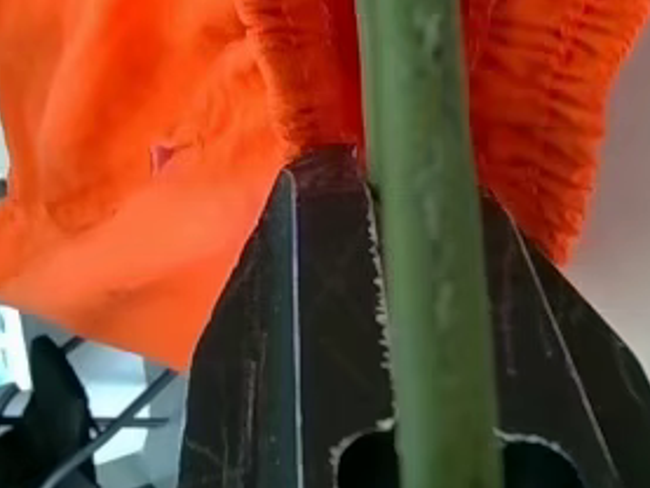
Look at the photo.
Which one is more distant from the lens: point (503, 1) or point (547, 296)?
point (503, 1)
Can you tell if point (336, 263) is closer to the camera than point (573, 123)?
yes
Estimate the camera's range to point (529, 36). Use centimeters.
roughly 9.8 cm
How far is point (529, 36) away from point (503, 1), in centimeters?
roughly 0.5 cm
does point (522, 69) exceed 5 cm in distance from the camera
yes
